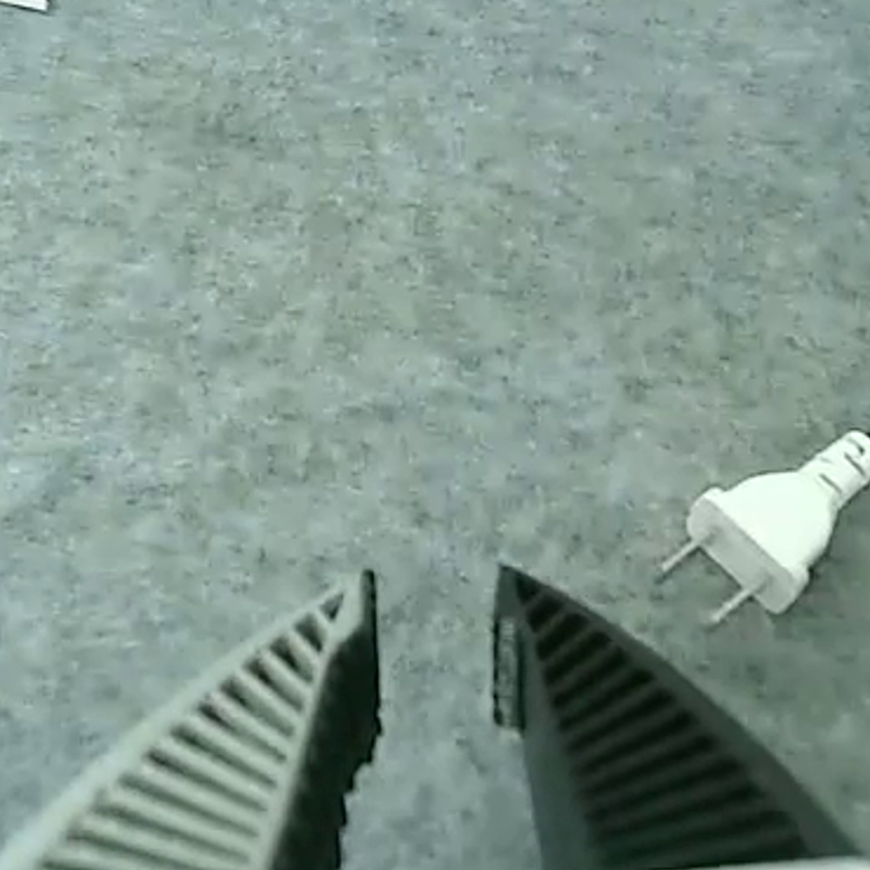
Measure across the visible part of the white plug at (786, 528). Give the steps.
Real size ≈ 2.0 cm
Edge pixels: (727, 490), (822, 552)
Apparent size = sqrt((822 - 727)^2 + (552 - 490)^2) = 113 px
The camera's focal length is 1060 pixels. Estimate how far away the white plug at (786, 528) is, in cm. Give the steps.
Distance from the camera = focal length * real size / apparent size = 1060 * 2.0 / 113 = 18.8 cm
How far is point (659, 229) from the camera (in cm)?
24.7
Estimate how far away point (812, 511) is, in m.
0.192
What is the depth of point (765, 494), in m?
0.194
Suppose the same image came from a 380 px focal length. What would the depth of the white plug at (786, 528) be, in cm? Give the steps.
Distance from the camera = focal length * real size / apparent size = 380 * 2.0 / 113 = 6.7 cm
